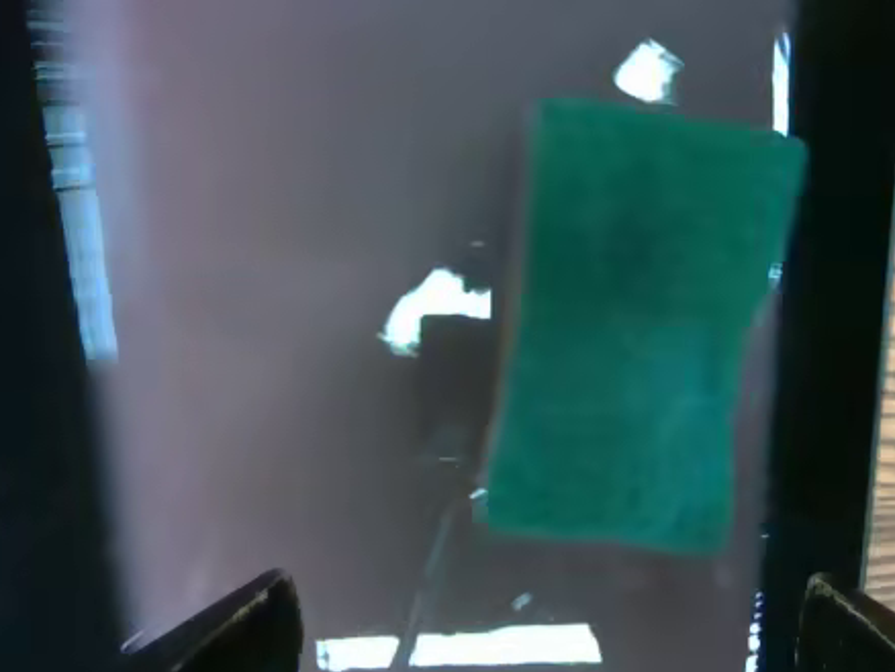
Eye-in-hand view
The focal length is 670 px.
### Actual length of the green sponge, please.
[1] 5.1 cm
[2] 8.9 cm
2

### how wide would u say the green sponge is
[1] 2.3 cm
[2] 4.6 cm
2

